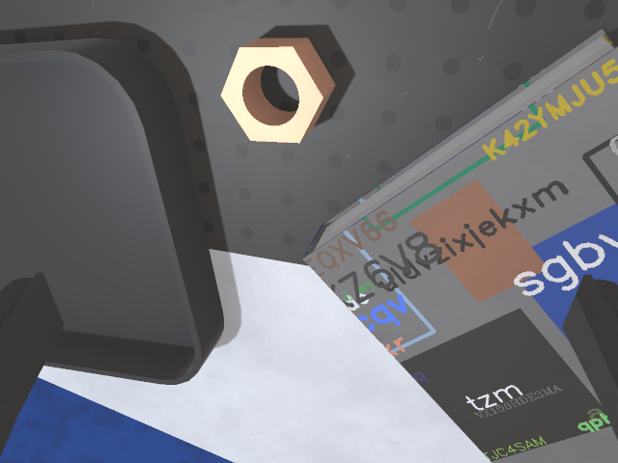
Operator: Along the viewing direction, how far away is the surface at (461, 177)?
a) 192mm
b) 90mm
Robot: a
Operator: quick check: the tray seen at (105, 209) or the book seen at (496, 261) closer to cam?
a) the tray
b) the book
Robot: b
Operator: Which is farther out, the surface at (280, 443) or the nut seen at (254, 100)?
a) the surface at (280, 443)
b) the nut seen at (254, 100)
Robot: a
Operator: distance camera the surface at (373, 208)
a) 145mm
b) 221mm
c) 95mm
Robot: b
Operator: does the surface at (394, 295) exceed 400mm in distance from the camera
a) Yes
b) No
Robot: b
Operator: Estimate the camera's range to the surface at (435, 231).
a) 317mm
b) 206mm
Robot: b
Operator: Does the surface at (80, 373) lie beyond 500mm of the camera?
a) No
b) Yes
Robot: a
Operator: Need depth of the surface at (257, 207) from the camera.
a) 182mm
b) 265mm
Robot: b
